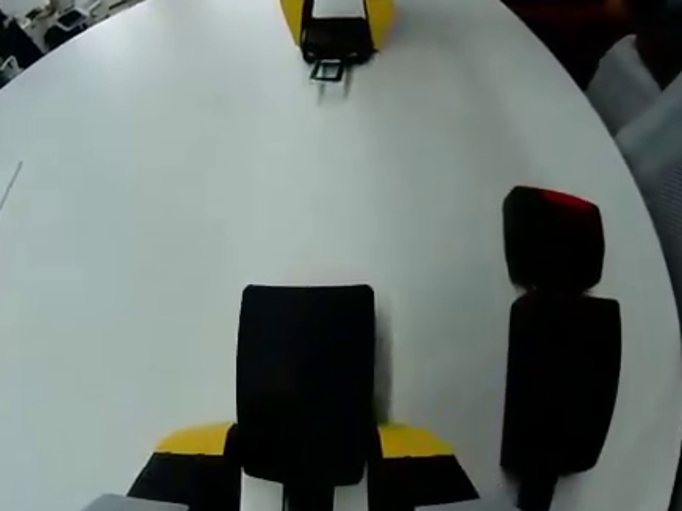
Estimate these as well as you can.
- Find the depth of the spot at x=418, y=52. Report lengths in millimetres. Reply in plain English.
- Along the camera's viewing axis, the spot at x=418, y=52 is 227 mm out.
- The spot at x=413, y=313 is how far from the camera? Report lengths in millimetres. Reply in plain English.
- Relative to the camera, the spot at x=413, y=313 sits at a depth of 144 mm.
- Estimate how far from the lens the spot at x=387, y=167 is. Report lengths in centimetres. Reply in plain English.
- The spot at x=387, y=167 appears at a camera distance of 17.8 cm.
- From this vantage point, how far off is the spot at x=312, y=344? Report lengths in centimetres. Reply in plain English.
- The spot at x=312, y=344 appears at a camera distance of 10.5 cm.
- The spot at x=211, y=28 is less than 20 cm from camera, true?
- no
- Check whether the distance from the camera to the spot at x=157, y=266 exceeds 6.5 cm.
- yes
